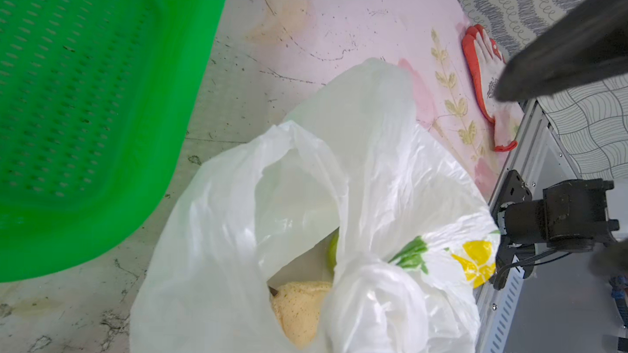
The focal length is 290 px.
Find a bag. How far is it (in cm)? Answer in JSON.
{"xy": [348, 167], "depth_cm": 13.8}
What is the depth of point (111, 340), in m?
0.212
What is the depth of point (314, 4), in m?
0.354
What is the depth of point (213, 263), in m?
0.094
